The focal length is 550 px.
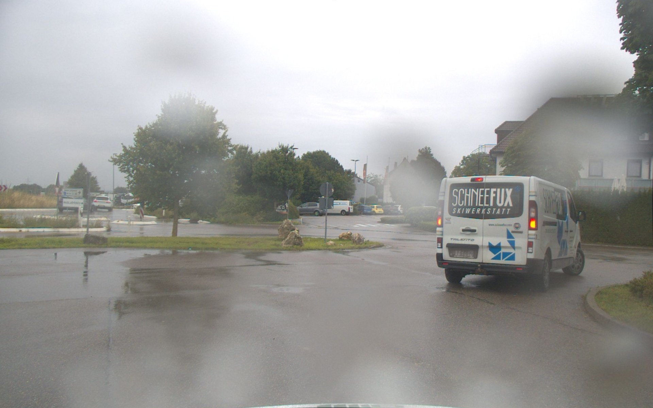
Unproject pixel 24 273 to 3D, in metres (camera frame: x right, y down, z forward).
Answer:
(-5.85, 1.31, 10.45)

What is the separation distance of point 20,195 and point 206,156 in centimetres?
4123

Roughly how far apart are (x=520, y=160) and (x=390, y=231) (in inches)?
388

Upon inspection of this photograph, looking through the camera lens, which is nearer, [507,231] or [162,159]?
[507,231]

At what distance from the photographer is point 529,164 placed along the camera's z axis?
3691 cm

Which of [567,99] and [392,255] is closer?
[392,255]

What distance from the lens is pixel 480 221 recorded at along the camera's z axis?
378 inches

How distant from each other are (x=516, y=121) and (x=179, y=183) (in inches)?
1773

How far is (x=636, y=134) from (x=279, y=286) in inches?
260

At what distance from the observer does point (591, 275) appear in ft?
42.1

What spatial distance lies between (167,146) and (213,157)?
1.84m

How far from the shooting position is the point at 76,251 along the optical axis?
48.1 ft

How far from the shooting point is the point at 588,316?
7.68 metres

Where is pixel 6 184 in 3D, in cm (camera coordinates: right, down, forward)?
(-3093, -145, 5224)

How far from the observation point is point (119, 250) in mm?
15641

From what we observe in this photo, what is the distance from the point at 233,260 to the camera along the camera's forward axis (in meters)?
13.6

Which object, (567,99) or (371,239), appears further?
(567,99)

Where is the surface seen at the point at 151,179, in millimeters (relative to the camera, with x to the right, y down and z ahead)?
(-6691, -764, 20416)

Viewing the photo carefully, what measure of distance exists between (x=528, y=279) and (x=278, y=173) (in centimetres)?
3722

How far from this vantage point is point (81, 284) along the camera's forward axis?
935 centimetres

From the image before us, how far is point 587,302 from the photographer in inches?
344

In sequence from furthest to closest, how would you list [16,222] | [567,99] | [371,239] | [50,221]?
1. [567,99]
2. [50,221]
3. [16,222]
4. [371,239]

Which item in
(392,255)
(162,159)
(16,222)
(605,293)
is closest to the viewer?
(605,293)
